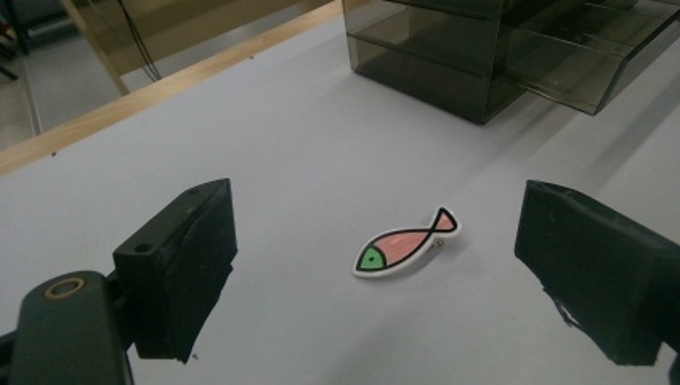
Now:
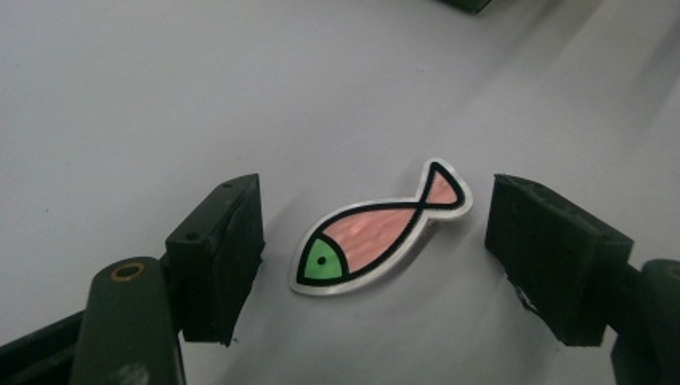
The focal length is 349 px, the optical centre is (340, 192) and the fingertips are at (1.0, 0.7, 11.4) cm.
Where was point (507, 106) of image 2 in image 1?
[497, 181]
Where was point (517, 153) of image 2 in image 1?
[500, 209]
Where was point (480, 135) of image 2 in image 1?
[477, 197]
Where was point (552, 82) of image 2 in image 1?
[530, 168]
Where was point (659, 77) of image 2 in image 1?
[607, 167]
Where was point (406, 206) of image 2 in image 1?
[423, 231]
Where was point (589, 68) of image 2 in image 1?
[557, 160]
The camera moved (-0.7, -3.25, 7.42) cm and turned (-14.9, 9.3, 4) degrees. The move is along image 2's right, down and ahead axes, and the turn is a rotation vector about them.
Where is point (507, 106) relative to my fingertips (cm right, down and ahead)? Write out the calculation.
Match in image 1: (497, 181)
Lens distortion: small
With the camera's turn undone = (497, 181) rotated by (14.9, -9.3, -4) degrees = (434, 81)
Disparity in x = 434 - 507 = -73 px
Pixels from centre = 434 - 340 = 94 px
Depth = (focal length · move right - pixels from centre · move ahead) / disparity = (349 · (-0.7) - 94 · 7.42) / (-73) = (-244.3 - 697.48) / (-73) = -941.78 / (-73) = 12.9 cm
Right of the camera = (x - centre x) · depth / focal length = (507 - 340) · 12.9 / 349 = 6.2 cm
Down from the camera = (y - centre y) · depth / focal length = (106 - 192) · 12.9 / 349 = -3.2 cm
Offset = (right, down, depth) - fingertips = (6.2, -3.2, 12.9) - (1.0, 0.7, 11.4) = (5.2, -3.9, 1.5) cm
Between the fingers? no
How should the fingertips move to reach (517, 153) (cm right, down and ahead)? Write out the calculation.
Match in image 1: (500, 209)
Lens distortion: small
With the camera's turn undone = (500, 209) rotated by (14.9, -9.3, -4) degrees = (436, 110)
Disparity in x = 436 - 517 = -81 px
Pixels from centre = 436 - 340 = 96 px
Depth = (focal length · move right - pixels from centre · move ahead) / disparity = (349 · (-0.7) - 96 · 7.42) / (-81) = (-244.3 - 712.32) / (-81) = -956.62 / (-81) = 11.8 cm
Right of the camera = (x - centre x) · depth / focal length = (517 - 340) · 11.8 / 349 = 6.0 cm
Down from the camera = (y - centre y) · depth / focal length = (153 - 192) · 11.8 / 349 = -1.3 cm
Offset = (right, down, depth) - fingertips = (6.0, -1.3, 11.8) - (1.0, 0.7, 11.4) = (5.0, -2.0, 0.4) cm
Between the fingers? no
